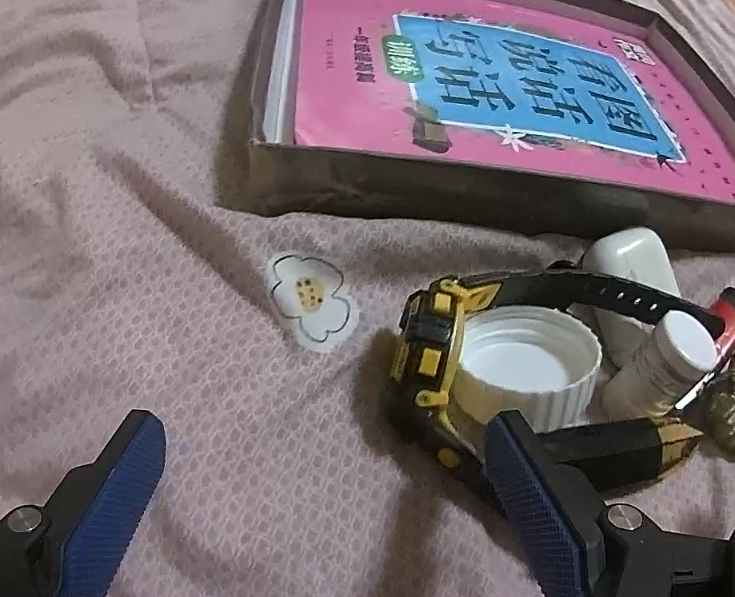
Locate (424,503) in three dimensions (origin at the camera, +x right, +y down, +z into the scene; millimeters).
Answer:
(18, 61, 138)

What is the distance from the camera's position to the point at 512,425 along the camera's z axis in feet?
0.35

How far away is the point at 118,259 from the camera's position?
15.4 cm

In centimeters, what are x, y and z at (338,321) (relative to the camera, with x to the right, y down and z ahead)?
(-1.0, 0.8, 16.4)

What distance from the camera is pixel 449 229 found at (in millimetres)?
180

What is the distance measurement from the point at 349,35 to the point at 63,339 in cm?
22.1

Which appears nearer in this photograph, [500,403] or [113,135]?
[500,403]

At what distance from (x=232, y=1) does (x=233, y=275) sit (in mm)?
204

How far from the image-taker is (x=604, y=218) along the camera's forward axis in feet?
0.62

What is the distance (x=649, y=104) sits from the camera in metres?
0.27

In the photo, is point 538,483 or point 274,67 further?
point 274,67

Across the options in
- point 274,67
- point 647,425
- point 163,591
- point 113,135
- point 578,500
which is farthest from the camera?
point 274,67

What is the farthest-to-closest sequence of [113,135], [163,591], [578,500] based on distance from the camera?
[113,135], [163,591], [578,500]

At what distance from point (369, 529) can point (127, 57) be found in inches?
9.91

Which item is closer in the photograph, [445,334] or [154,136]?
[445,334]

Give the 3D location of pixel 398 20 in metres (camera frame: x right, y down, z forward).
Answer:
(0.022, -0.173, 0.274)

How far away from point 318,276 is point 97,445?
0.293 ft

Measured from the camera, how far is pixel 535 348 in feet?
0.53

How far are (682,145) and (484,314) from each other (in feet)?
0.67

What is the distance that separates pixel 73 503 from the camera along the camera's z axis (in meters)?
0.07

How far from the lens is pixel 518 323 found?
0.551 ft

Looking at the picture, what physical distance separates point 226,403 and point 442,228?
0.10m

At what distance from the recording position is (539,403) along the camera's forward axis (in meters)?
0.14
